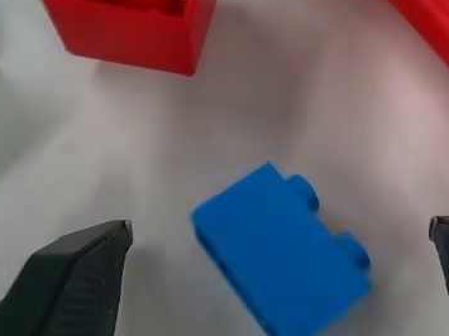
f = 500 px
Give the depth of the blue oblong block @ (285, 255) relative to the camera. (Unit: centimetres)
Around 9.3 cm.

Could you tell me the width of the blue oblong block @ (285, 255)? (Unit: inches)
That'd be about 0.8 in.

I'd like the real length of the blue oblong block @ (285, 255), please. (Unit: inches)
I'd put the blue oblong block @ (285, 255) at 1.3 in.

